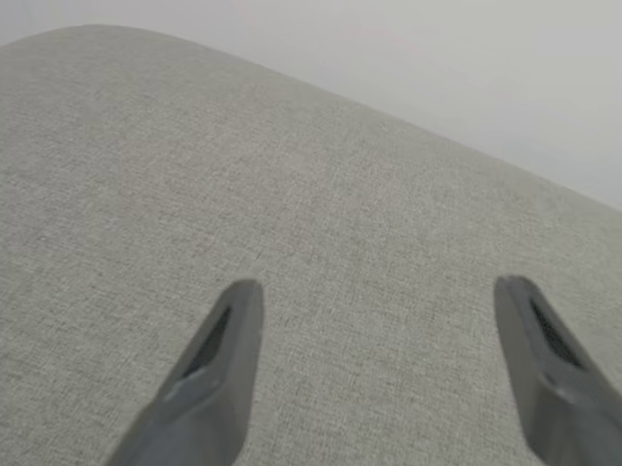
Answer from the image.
Of the point at (x=571, y=253) and the point at (x=551, y=156), which sits deeper in the scene?
(1) the point at (x=551, y=156)
(2) the point at (x=571, y=253)
1
The point at (x=328, y=163) is less than 56 cm from camera, true?
(1) Yes
(2) No
1
Please report the distance between the lens and the point at (x=560, y=194).
(1) 59.6 cm
(2) 38.5 cm
2
How far from the camera would you say the point at (x=213, y=244) is?
(1) 60.2 cm
(2) 130.4 cm
(3) 27.8 cm
3
How far is the point at (x=565, y=426) from me, looking through this camera?
(1) 1.0 cm
(2) 3.6 cm
(3) 1.9 cm
(4) 6.7 cm
4
Estimate the true distance between the point at (x=565, y=426) and the point at (x=213, y=244).
(1) 15.5 cm
(2) 22.5 cm
2
the point at (x=183, y=238) further than 10 cm from cam
(1) No
(2) Yes
2
